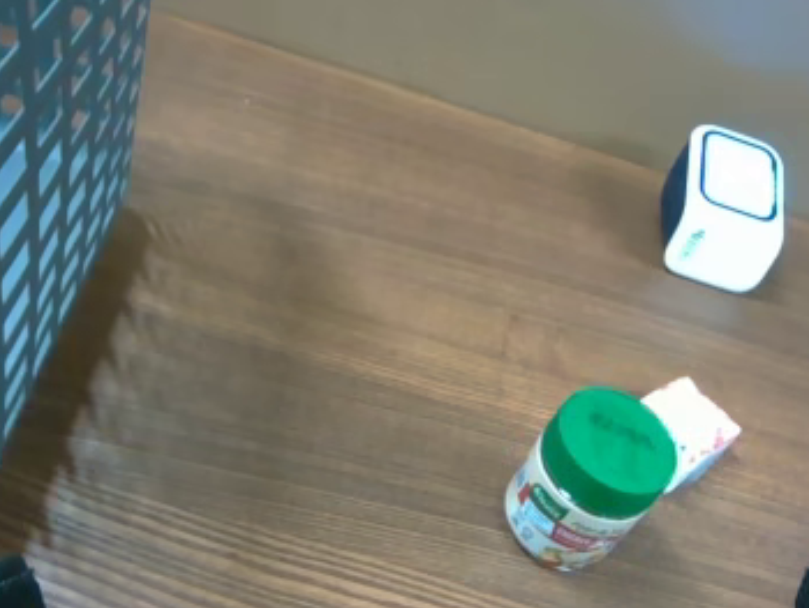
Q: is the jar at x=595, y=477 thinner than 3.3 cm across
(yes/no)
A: No.
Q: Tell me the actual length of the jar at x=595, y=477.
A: Around 10.1 cm, longest side.
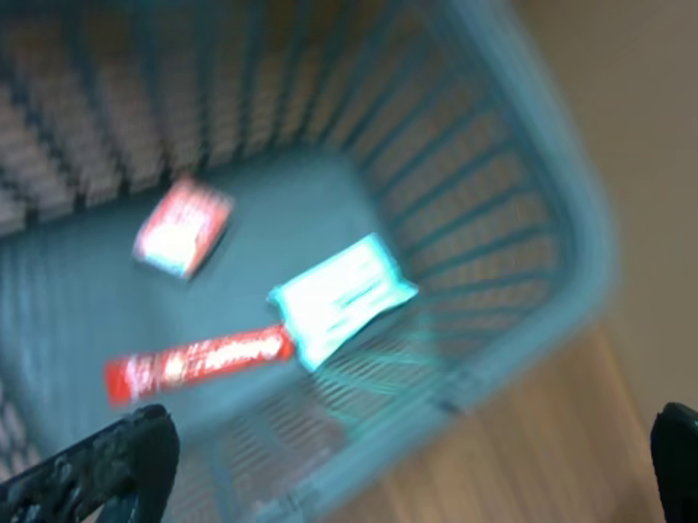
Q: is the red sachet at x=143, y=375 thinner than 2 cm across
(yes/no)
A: No.
